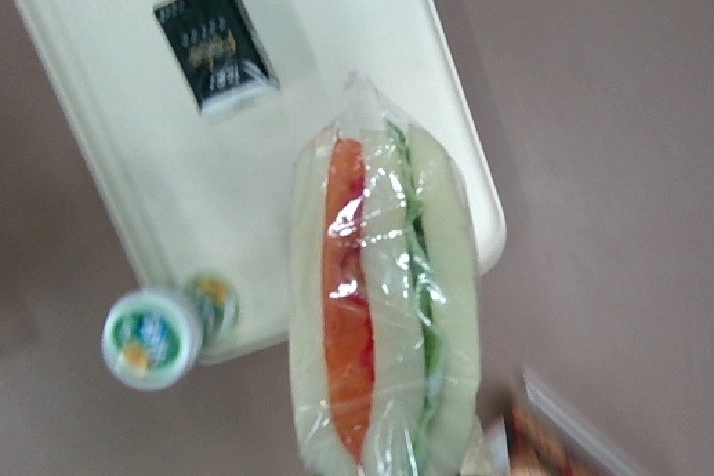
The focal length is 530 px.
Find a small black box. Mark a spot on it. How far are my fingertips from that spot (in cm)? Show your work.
Where the fingertips would meet: pixel (402, 449), depth ≈ 15.5 cm
Small black box: pixel (206, 25), depth ≈ 33.4 cm
Forward = object depth − fingertip depth = 33.4 − 15.5 = 17.9 cm
Right of the fingertips ≈ -13.5 cm
Down from the fingertips ≈ -20.6 cm
Distance = √(forward² + right² + down²) = √(17.9² + (-13.5)² + (-20.6)²) = 30.4 cm
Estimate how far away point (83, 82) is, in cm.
37.7
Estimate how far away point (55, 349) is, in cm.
41.2
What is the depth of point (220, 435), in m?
0.420
